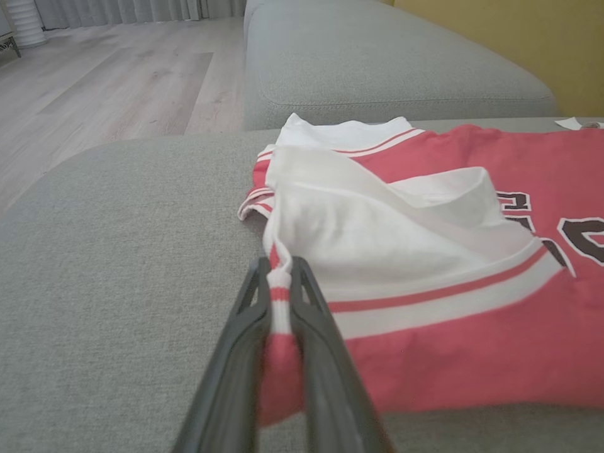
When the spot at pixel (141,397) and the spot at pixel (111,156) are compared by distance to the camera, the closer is the spot at pixel (141,397).
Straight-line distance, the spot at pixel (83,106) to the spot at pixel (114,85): 11.1 in.
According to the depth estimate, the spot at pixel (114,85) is 61.3 in from the camera.
